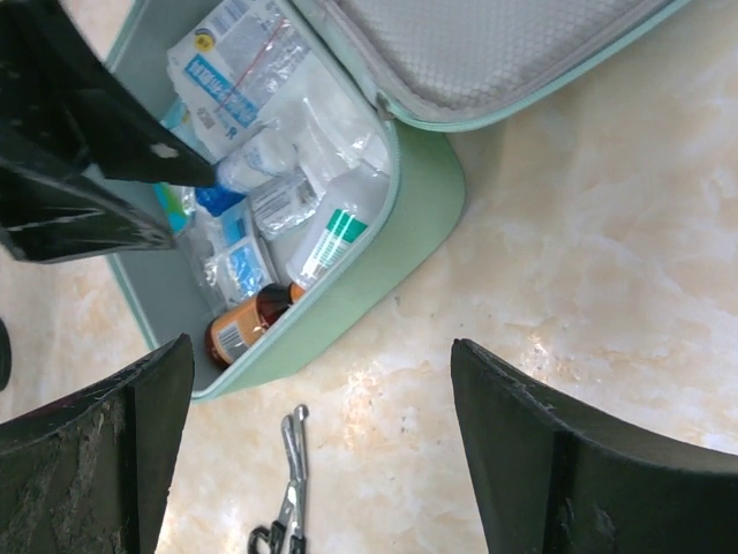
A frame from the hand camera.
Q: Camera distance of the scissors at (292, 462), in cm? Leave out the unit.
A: 37.0
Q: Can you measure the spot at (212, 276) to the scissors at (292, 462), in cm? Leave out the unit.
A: 15.4
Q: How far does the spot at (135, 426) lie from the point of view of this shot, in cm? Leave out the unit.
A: 9.9
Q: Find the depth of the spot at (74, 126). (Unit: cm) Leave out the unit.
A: 26.3
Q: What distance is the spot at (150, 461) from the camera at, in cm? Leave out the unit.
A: 10.8
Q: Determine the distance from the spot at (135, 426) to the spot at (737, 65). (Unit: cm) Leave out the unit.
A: 28.0
